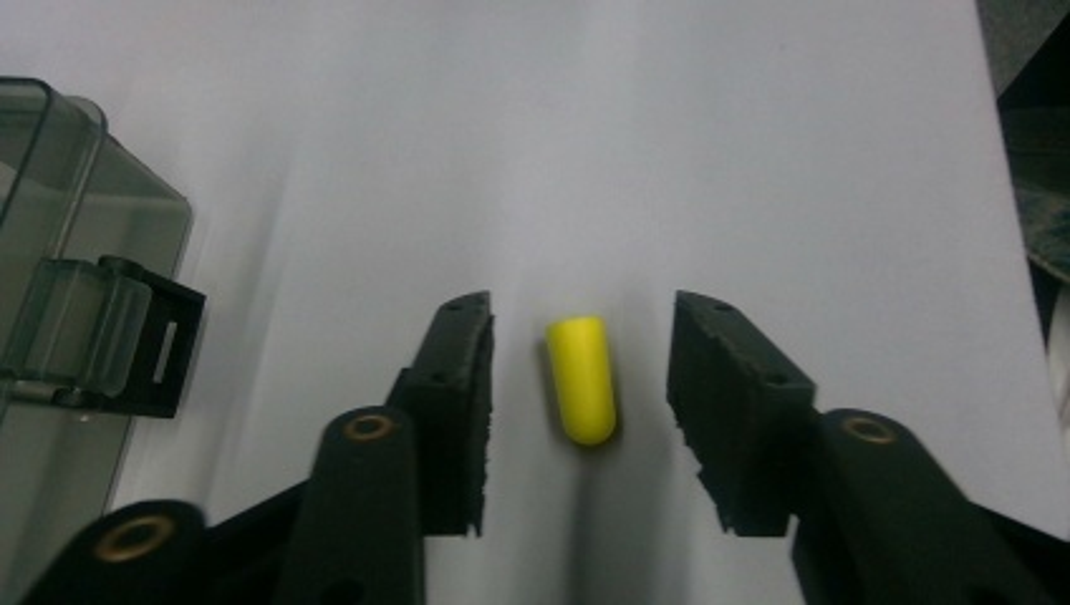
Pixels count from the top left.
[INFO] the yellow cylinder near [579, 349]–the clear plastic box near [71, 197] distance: 0.09 meters
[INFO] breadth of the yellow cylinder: 0.01 meters
